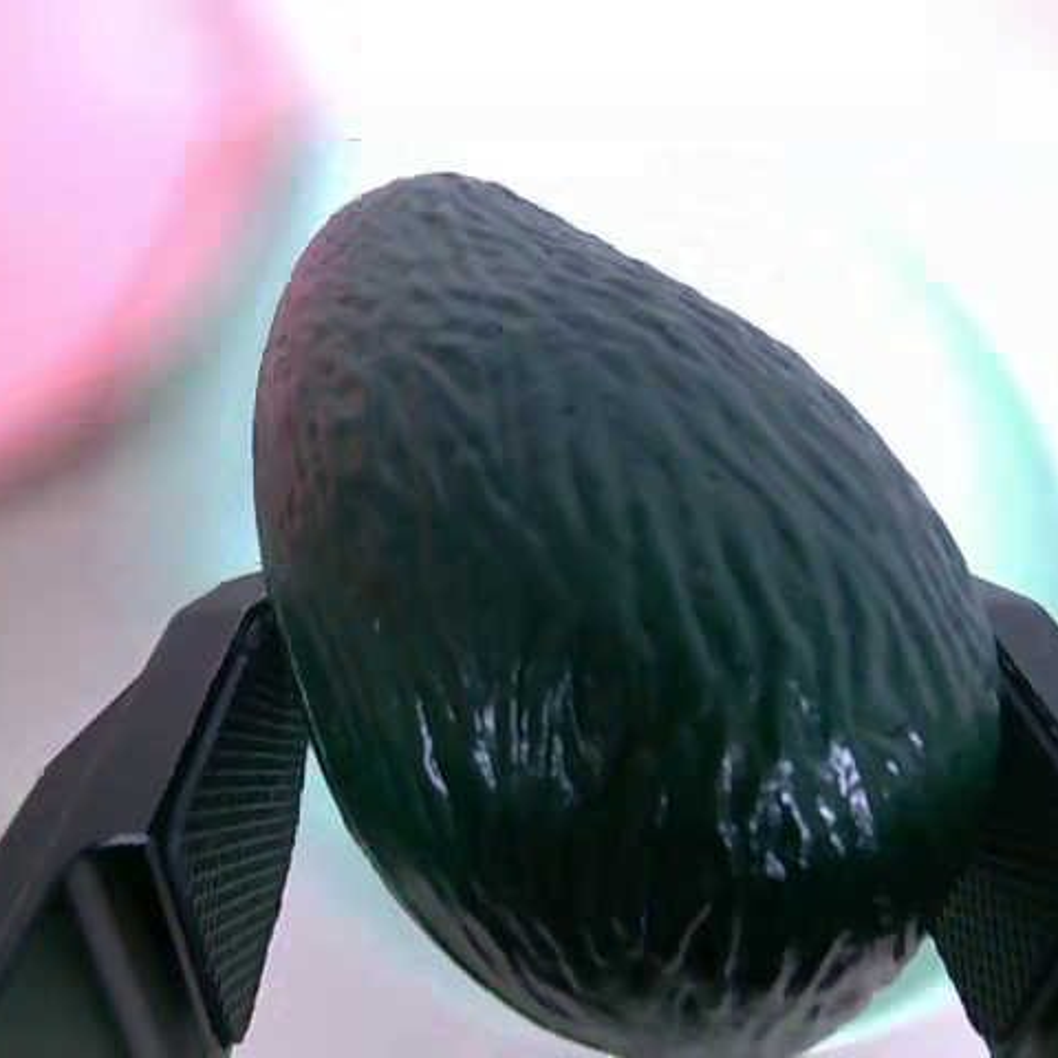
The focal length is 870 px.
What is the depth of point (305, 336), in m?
0.078
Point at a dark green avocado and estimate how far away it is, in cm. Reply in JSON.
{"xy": [613, 620], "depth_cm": 5.5}
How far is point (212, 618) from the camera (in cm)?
7.5
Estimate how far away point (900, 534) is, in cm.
6.3
